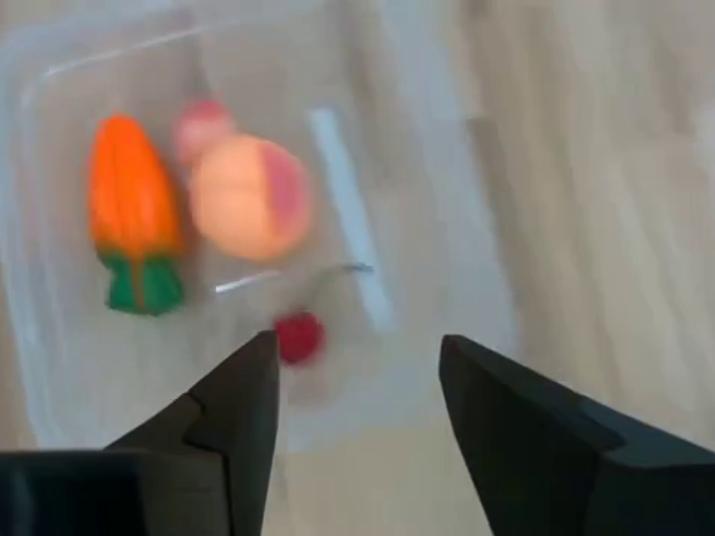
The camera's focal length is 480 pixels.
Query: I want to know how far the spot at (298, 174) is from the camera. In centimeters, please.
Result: 19.9
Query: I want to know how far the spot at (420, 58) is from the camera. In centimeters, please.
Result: 24.4
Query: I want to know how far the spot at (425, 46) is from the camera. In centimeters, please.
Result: 24.5
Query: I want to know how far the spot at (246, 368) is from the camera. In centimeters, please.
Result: 8.2
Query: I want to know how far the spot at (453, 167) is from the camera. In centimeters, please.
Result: 24.0
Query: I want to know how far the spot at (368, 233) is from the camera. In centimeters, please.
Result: 23.3
